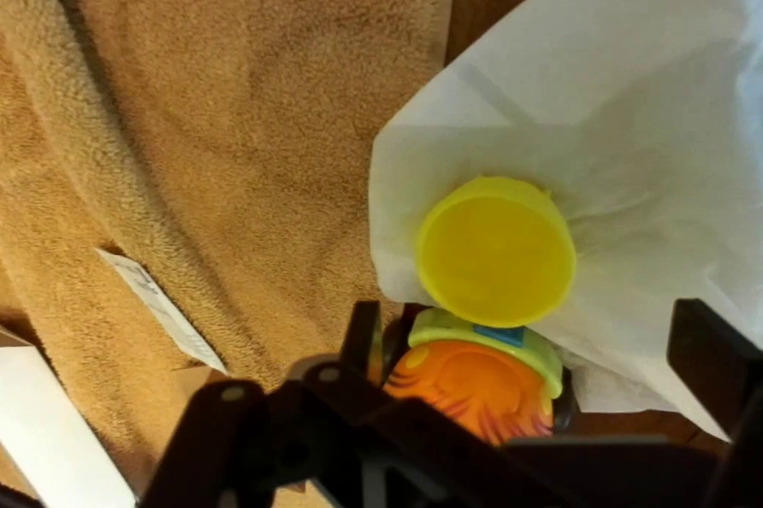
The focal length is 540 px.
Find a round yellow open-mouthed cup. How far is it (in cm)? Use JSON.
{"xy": [496, 253], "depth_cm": 20.4}
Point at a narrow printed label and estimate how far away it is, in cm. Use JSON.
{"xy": [165, 309], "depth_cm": 28.3}
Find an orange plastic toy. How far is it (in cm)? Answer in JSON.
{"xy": [474, 386], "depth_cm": 22.9}
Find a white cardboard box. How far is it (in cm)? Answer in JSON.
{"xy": [40, 420], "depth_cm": 34.7}
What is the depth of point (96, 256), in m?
0.30
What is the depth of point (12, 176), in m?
0.27
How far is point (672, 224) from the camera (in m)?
0.20
